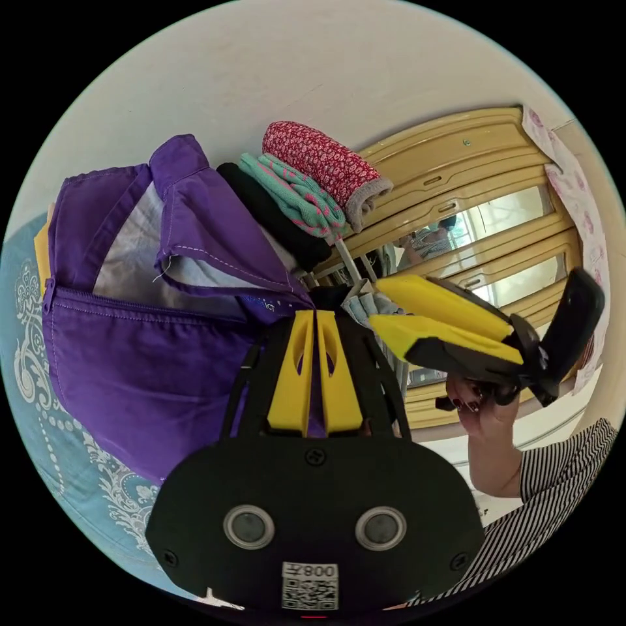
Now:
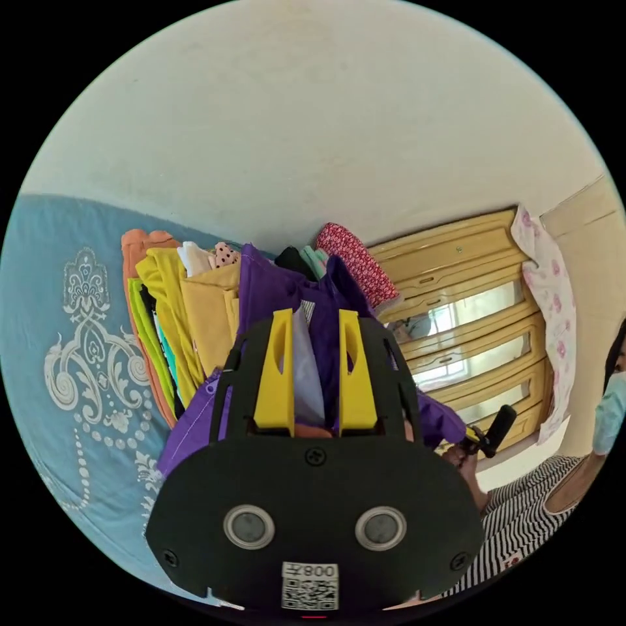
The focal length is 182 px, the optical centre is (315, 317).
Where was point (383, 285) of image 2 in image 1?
[352, 165]
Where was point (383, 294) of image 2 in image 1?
[355, 178]
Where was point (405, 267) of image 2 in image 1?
[402, 167]
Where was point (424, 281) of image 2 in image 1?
[430, 181]
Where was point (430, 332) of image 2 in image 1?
[446, 249]
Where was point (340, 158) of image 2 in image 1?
out of view
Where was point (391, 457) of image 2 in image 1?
on the gripper
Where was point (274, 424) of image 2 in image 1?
on the gripper
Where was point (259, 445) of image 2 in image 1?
on the gripper
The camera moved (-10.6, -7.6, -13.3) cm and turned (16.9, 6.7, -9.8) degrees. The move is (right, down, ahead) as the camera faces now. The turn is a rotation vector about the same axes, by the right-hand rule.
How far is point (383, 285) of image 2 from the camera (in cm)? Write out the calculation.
In image 1: (352, 165)
Lens distortion: too large to triangulate
Depth ≈ 43.1 cm
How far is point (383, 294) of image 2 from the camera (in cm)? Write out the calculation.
In image 1: (355, 178)
Lens distortion: too large to triangulate
Depth ≈ 43.0 cm
